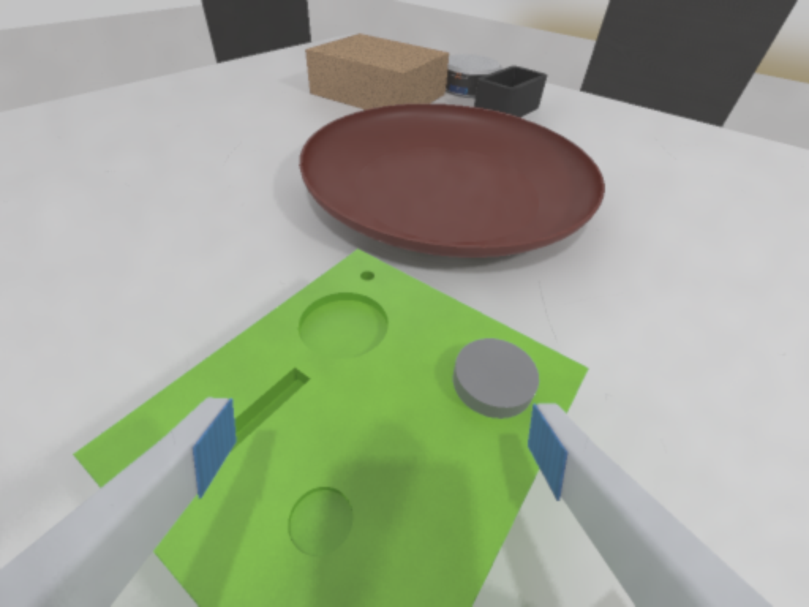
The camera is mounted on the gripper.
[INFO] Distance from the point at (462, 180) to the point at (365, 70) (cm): 20.7cm
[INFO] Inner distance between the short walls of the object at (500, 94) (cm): 7.9cm
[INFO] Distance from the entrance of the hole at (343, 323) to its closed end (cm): 0.6cm
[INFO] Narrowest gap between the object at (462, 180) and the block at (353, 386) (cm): 3.8cm
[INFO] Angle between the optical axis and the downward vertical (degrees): 45°
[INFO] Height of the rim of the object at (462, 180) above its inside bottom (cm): 2.9cm
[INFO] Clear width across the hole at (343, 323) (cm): 4.3cm
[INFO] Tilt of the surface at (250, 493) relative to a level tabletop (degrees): 0°
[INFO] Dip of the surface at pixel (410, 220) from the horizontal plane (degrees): 0°
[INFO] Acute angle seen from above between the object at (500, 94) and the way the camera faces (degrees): 39°
